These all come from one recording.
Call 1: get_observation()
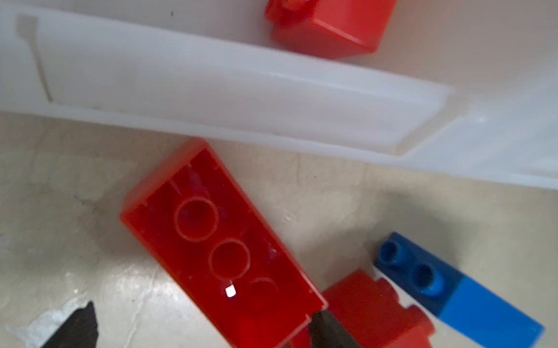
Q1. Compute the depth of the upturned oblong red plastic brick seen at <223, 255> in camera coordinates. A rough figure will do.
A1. Looks like 4 inches.

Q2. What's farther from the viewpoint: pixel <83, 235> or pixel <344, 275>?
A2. Pixel <344, 275>, I'd say.

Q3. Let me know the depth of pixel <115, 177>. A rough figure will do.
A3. Pixel <115, 177> sits about 4 inches away.

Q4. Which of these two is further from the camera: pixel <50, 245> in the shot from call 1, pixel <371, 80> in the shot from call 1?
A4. Looks like pixel <50, 245> in the shot from call 1.

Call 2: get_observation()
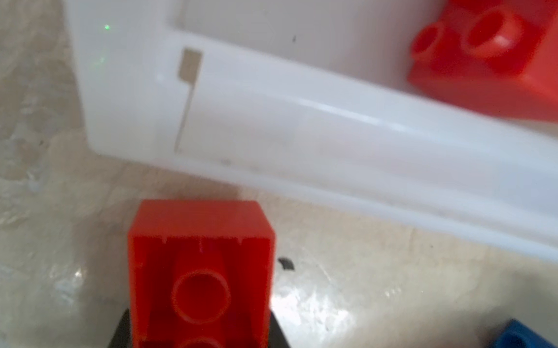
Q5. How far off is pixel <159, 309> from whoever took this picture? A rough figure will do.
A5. Maybe 3 inches.

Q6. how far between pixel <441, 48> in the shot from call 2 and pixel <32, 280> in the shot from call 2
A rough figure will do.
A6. Somewhere around 5 inches.

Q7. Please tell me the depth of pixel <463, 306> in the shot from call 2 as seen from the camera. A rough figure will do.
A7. Close to 5 inches.

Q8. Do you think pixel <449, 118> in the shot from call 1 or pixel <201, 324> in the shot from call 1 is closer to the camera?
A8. Pixel <449, 118> in the shot from call 1 is the nearer one.

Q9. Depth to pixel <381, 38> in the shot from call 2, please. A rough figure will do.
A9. The camera is 4 inches from pixel <381, 38> in the shot from call 2.

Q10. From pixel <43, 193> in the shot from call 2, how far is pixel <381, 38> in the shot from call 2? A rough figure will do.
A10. Approximately 4 inches.

